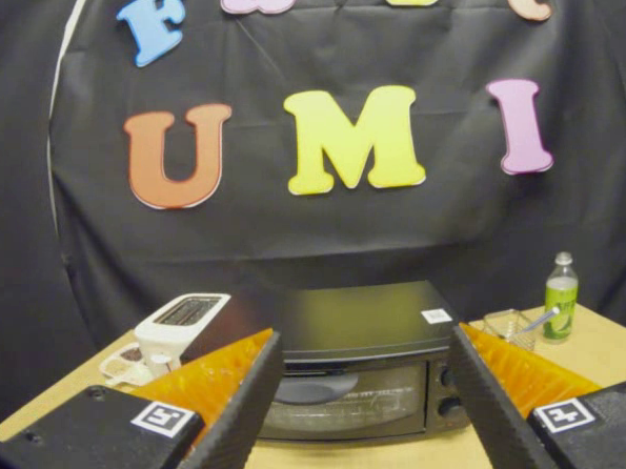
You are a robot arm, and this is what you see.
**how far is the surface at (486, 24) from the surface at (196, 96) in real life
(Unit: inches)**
35.2 in

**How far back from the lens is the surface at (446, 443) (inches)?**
12.5 in

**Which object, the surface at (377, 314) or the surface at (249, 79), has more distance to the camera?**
The surface at (249, 79)

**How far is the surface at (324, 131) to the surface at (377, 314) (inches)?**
22.8 in

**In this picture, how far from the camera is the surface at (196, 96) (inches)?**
32.3 in

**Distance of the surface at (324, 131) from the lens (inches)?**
32.5 in

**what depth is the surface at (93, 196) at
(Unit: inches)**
31.9 in

